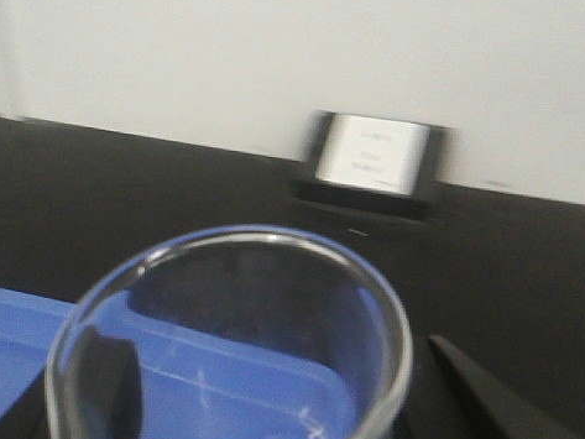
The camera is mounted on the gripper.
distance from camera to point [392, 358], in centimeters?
around 9.6cm
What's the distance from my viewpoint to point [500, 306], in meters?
around 0.525m
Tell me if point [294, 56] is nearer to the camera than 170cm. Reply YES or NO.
YES
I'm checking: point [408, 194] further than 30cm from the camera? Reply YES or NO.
YES
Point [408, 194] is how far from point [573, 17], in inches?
around 8.5in
